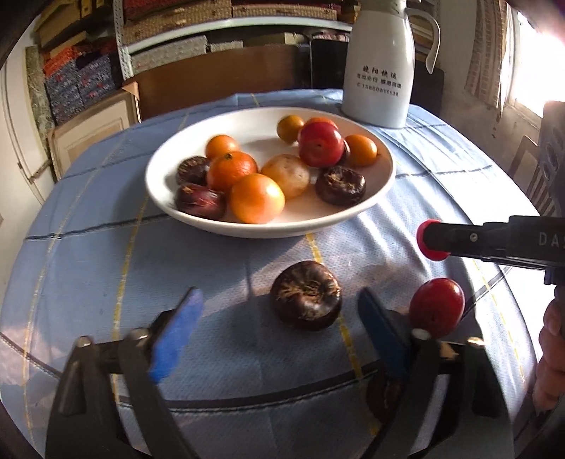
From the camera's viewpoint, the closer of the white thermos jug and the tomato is the tomato.
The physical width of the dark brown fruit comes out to 3.9 centimeters.
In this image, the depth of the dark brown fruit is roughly 11.5 centimeters.
